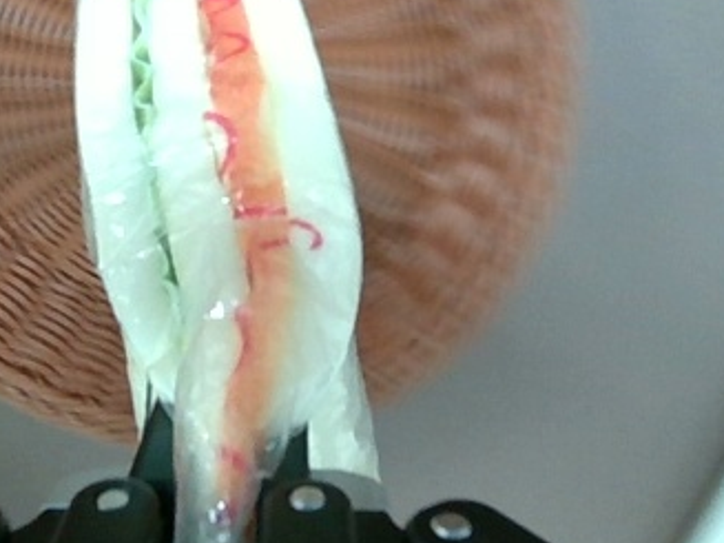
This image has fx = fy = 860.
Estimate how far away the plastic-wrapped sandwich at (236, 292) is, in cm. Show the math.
Real size ≈ 4.5 cm
Edge pixels: (116, 312), (358, 272)
Size in pixels = √((358 - 116)² + (312 - 272)²) = 245 px
Distance = focal length × real size / size in pixels = 860 × 4.5 / 245 = 15.8 cm
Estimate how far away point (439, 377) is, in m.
0.389
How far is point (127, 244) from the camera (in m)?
0.164
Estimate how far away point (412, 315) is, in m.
0.340
